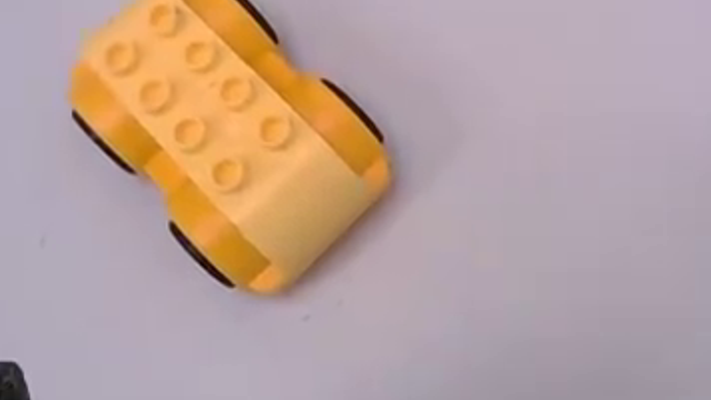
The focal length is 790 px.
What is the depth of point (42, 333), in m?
0.232
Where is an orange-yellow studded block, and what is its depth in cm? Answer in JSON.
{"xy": [262, 159], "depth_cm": 20.3}
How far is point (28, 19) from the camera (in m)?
0.269
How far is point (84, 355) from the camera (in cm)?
22.8
